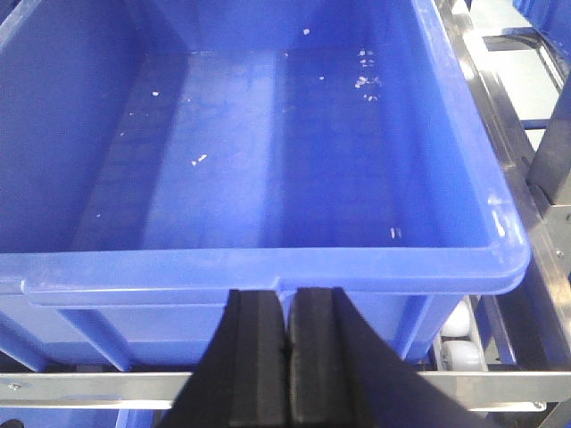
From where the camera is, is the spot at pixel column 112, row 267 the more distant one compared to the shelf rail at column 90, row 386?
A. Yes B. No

B. No

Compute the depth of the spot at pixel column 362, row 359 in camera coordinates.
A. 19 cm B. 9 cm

B. 9 cm

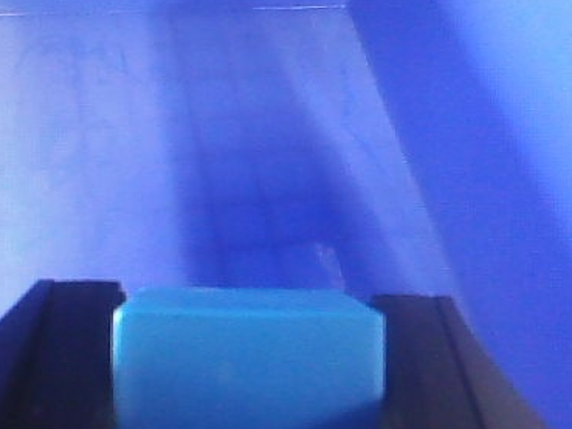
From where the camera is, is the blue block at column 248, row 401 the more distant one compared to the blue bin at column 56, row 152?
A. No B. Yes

A. No

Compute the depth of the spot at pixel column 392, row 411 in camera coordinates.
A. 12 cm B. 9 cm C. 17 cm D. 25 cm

B. 9 cm

